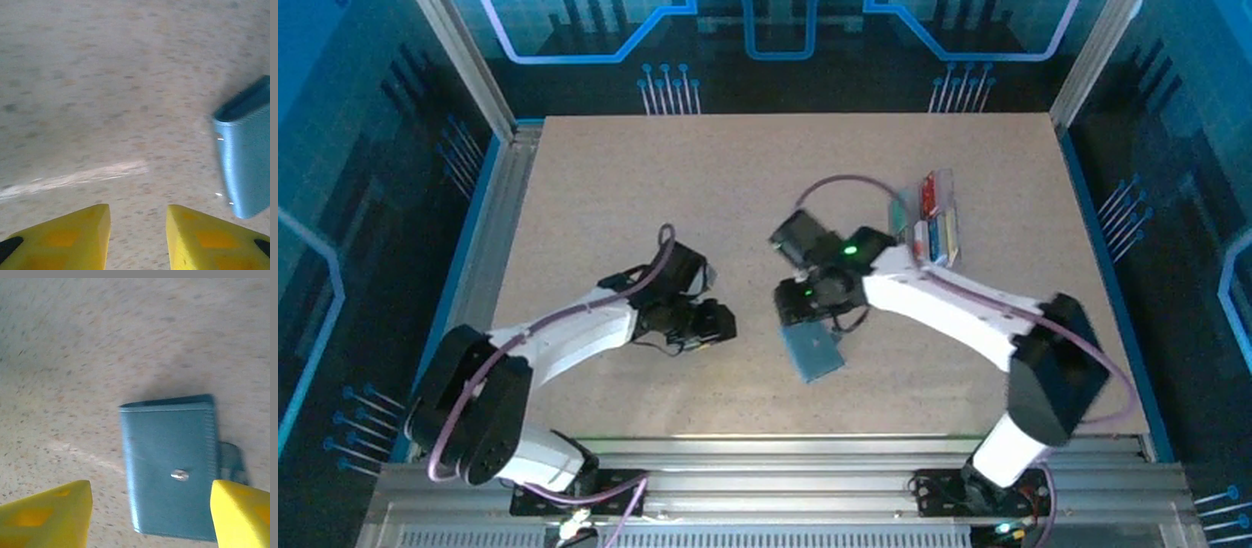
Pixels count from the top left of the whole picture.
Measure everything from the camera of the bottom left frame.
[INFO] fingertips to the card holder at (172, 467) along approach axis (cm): 7.2
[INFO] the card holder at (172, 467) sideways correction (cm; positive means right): 1.7
